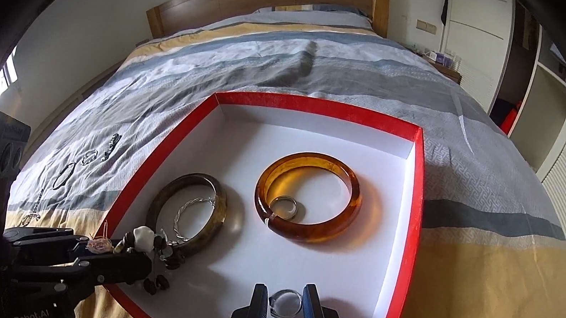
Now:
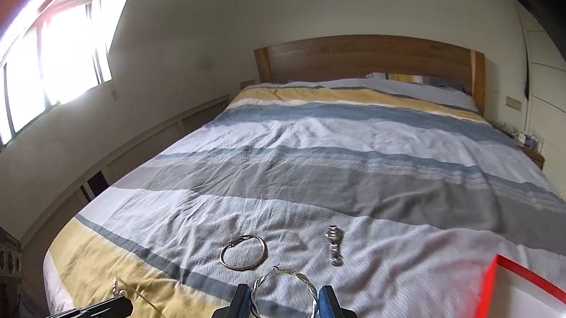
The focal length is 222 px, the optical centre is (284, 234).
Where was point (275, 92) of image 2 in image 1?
[159, 45]
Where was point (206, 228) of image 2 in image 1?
[52, 170]
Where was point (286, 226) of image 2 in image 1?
[89, 147]
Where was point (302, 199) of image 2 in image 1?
[108, 124]
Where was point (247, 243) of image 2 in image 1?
[67, 169]
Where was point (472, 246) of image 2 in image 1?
hidden
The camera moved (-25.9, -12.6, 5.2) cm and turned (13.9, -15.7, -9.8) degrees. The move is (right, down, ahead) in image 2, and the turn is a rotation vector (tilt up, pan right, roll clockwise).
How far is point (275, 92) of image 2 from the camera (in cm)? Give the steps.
Match in image 1: (159, 45)
Lens distortion: too large to triangulate
Estimated depth: about 124.5 cm
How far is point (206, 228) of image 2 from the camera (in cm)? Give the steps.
Match in image 1: (52, 170)
Lens distortion: too large to triangulate
Estimated depth: about 37.2 cm
